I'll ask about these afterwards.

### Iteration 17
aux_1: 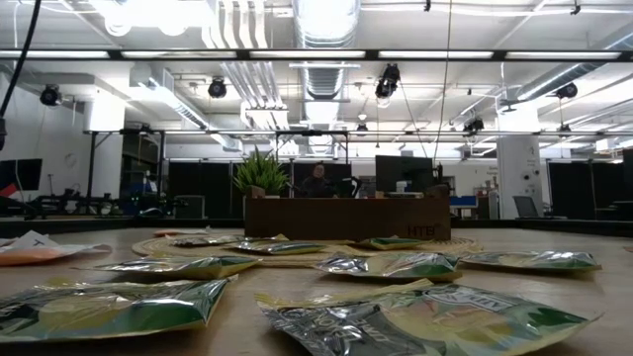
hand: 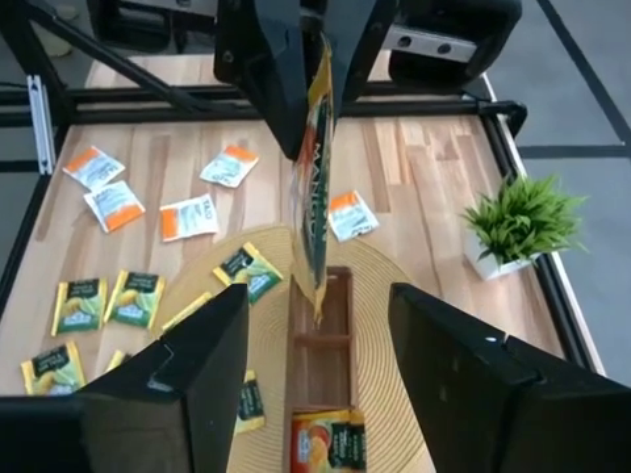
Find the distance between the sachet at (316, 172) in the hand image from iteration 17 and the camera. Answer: about 12.3 cm

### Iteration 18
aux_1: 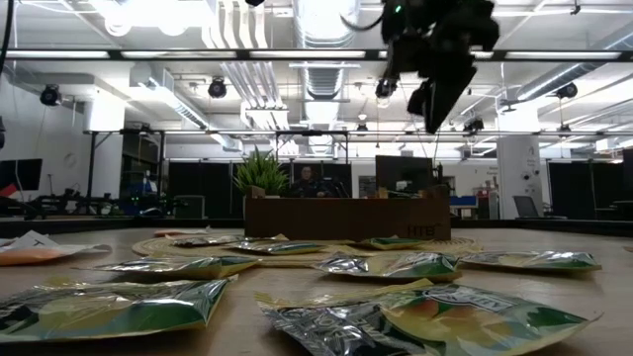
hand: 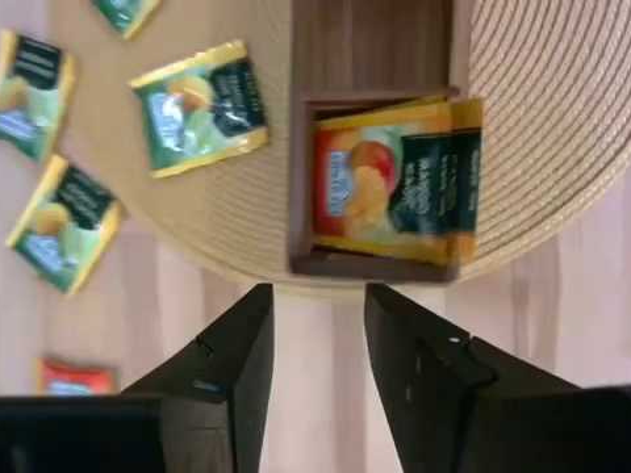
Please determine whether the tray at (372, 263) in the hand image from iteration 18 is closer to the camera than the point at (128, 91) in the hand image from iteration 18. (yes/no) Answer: yes

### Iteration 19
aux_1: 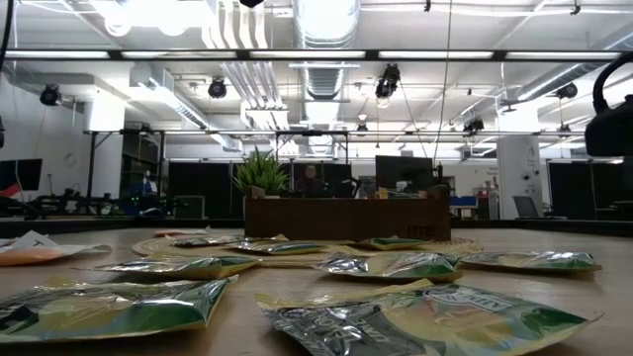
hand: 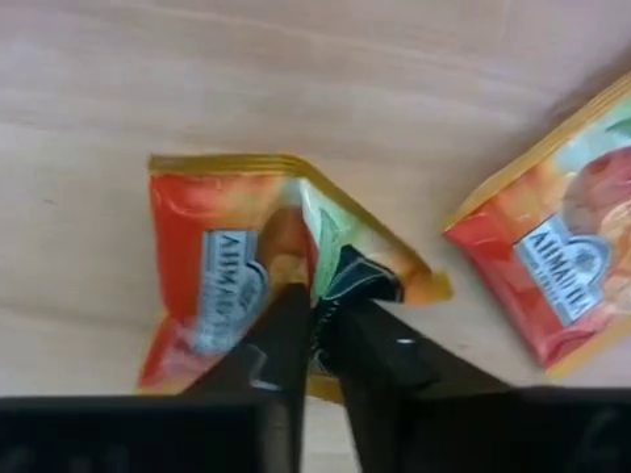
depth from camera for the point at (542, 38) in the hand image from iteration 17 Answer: about 231.0 cm
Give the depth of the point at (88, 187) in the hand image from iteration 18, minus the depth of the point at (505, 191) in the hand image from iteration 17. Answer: -24.6 cm
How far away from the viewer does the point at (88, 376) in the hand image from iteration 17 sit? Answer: about 50.4 cm
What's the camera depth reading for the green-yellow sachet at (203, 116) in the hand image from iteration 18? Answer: about 25.3 cm
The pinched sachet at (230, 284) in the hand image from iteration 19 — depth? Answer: about 9.1 cm
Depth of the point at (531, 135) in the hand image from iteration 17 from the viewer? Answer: about 192.3 cm
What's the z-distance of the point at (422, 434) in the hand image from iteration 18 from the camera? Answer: about 8.2 cm
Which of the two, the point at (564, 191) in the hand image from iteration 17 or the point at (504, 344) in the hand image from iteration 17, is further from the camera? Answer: the point at (564, 191) in the hand image from iteration 17
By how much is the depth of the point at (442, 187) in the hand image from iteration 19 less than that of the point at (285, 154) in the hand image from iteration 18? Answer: 15.6 cm
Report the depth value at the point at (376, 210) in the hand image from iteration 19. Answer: about 9.6 cm
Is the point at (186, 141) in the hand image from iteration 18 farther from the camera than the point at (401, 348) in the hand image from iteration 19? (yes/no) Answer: yes
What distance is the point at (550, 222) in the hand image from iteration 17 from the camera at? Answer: about 48.8 cm
